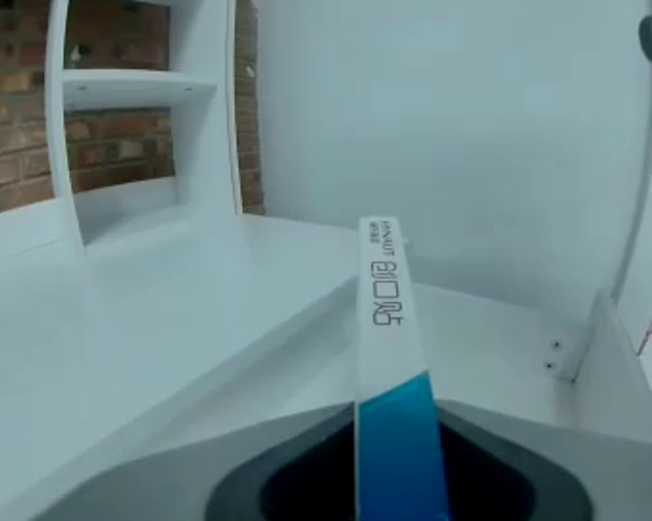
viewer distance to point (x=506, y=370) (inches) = 11.8
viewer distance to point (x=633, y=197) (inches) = 14.8
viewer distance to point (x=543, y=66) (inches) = 16.4
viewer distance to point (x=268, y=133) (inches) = 36.0
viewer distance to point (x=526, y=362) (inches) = 11.5
